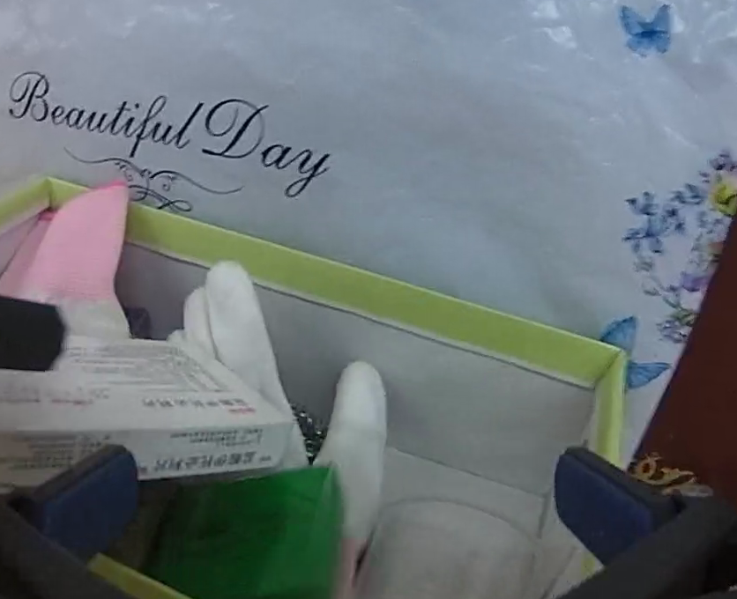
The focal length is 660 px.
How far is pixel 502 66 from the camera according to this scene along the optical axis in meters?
0.212

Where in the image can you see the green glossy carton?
(254, 538)

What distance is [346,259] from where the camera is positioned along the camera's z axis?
0.264 meters

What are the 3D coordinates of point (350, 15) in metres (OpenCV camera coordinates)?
(-0.006, -0.101, 0.219)

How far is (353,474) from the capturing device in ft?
0.750

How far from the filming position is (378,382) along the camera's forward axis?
0.263m

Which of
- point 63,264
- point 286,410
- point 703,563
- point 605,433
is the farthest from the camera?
point 63,264

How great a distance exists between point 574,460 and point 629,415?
0.499 ft

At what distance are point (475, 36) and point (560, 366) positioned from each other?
4.94 inches

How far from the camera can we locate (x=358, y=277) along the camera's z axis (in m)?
0.255

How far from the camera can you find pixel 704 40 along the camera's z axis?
0.609 feet

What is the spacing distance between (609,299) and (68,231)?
0.229 metres

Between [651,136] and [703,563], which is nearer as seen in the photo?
[703,563]

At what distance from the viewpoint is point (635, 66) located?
198 mm

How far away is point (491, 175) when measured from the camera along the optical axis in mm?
230

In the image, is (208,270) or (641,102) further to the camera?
(208,270)

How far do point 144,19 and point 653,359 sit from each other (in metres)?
0.248

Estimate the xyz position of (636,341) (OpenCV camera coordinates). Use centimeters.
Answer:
(10.4, 1.6, 24.0)
